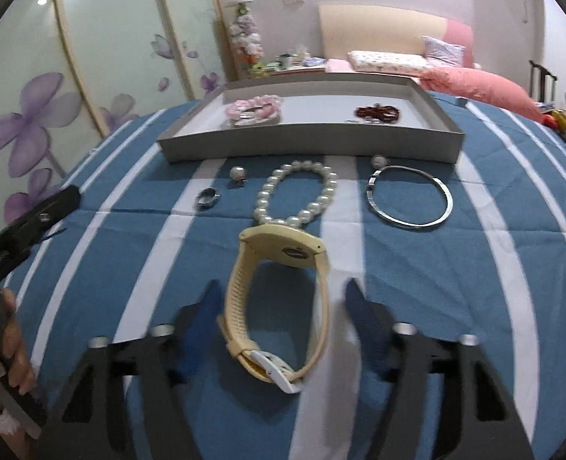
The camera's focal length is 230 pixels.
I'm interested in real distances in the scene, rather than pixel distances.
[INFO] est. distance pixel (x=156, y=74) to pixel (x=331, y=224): 144.7 centimetres
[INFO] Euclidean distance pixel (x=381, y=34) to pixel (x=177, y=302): 228.8 centimetres
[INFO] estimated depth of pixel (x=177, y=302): 13.7 centimetres
